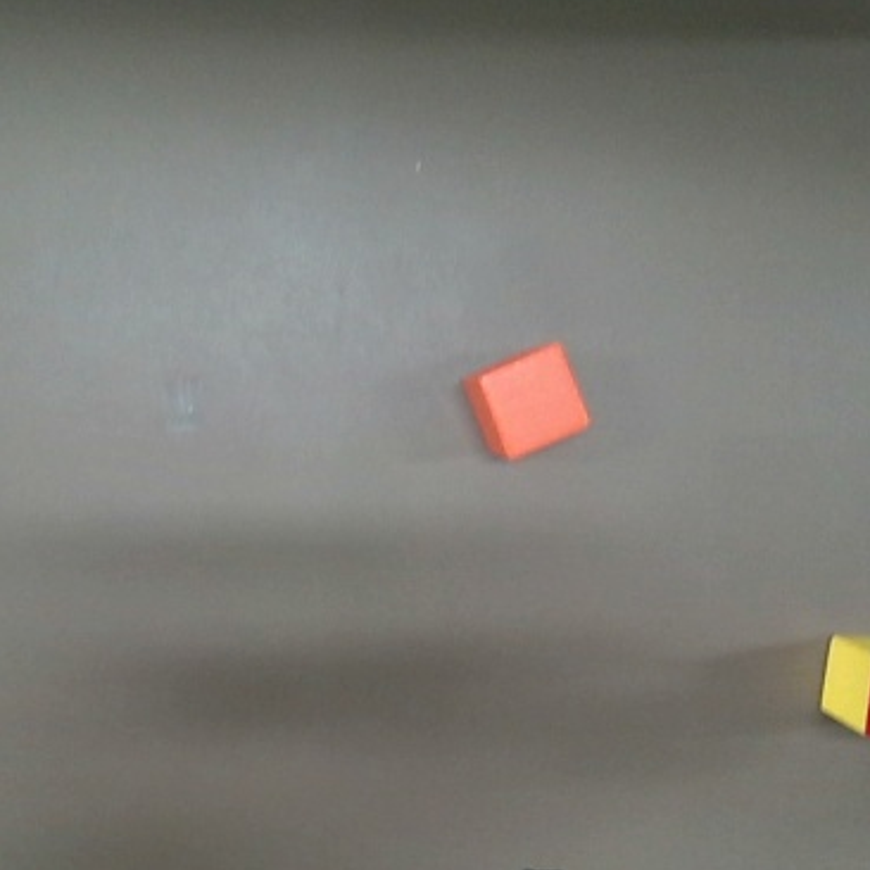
- Determine the physical width of the orange-red cube at column 526, row 400. Report lengths in cm.
= 5.8
- Range to the orange-red cube at column 526, row 400 (cm)?
= 50.4
- For this image, determine the depth of the yellow cube at column 854, row 652. Report lengths in cm.
= 55.9
